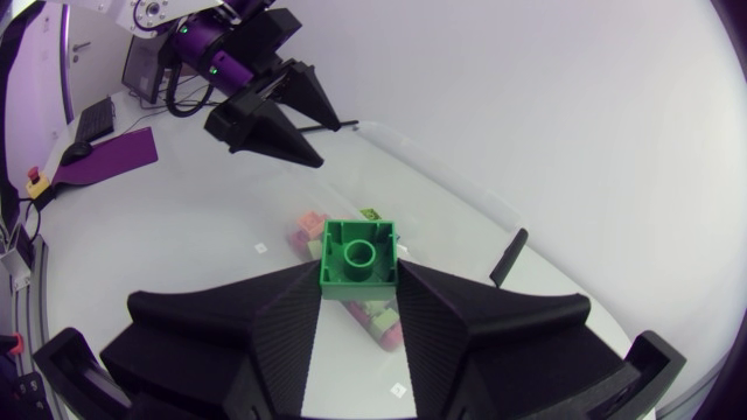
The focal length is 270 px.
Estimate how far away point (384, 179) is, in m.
0.41
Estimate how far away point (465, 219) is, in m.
0.33
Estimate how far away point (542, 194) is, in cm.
49.3
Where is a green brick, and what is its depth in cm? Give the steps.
Location: (358, 249)
Edge pixels: (358, 221), (358, 300)
Span in pixels = 300 - 221 = 79 px
True span ≈ 3.5 cm
Depth = focal length * true span / span in pixels = 270 * 3.5 / 79 = 12.0 cm
